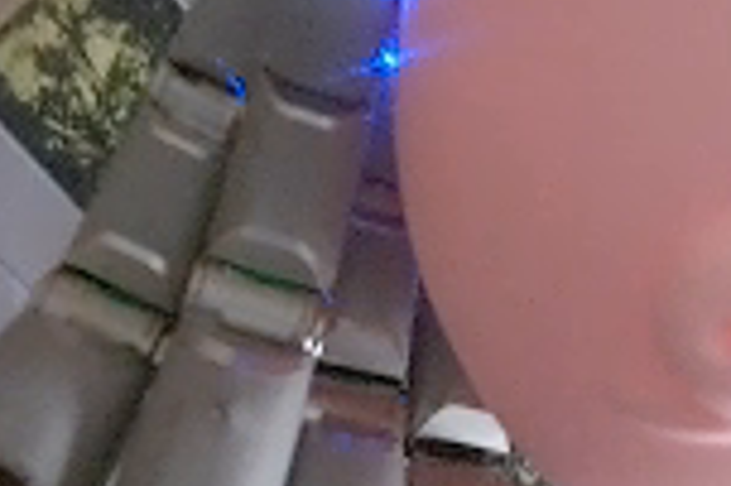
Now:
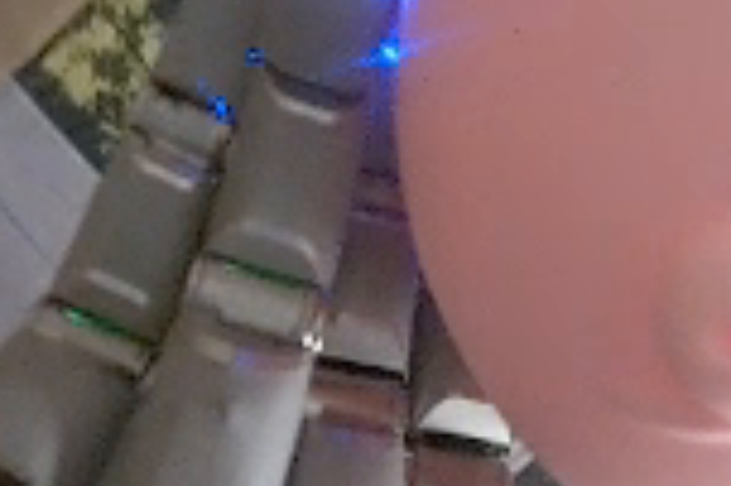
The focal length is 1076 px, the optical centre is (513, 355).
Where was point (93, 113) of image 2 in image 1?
[38, 109]
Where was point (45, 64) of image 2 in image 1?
out of view
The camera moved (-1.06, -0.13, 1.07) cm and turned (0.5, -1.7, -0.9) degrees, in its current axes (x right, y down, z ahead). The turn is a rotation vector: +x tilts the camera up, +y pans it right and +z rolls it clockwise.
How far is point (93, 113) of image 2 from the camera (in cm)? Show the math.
In image 1: (38, 109)
Lens distortion: small, but non-square pixels can throw off triangulation
Estimated depth ≈ 52.9 cm
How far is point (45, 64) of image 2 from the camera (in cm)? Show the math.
In image 1: out of view, so can't triangulate
Estimated depth ≈ 52.3 cm
